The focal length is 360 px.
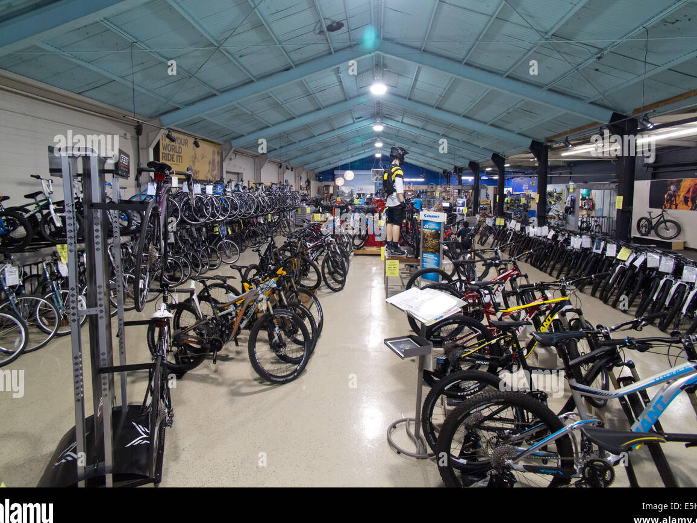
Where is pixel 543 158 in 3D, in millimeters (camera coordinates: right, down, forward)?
(5821, -3083, 10568)

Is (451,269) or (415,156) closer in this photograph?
(451,269)

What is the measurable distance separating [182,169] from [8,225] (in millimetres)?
5423

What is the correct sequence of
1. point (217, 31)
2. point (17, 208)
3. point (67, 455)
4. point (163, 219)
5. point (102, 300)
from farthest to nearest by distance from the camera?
1. point (217, 31)
2. point (17, 208)
3. point (163, 219)
4. point (67, 455)
5. point (102, 300)

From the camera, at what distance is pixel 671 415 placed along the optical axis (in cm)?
259

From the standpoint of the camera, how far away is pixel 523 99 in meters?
7.66

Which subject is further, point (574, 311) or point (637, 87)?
point (637, 87)

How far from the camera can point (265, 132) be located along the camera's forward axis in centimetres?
1151

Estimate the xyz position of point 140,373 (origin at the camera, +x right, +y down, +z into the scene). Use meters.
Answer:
(-1.86, 0.99, 3.27)

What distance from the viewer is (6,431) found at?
7.99ft

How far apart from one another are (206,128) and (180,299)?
610cm

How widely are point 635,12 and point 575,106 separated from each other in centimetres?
298

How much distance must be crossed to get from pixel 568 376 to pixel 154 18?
5867 millimetres

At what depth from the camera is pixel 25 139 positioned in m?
5.09

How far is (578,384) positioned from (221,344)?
8.69 feet

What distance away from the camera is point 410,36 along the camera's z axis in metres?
6.76

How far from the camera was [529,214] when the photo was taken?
54.1 feet

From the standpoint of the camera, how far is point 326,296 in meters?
5.62

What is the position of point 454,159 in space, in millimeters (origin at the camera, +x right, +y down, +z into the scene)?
(5936, -5679, 19890)

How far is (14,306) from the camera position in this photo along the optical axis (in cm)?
340

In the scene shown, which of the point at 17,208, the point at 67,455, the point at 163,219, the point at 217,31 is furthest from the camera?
the point at 217,31

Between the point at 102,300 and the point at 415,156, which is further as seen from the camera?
the point at 415,156

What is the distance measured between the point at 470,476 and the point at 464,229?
22.0 feet
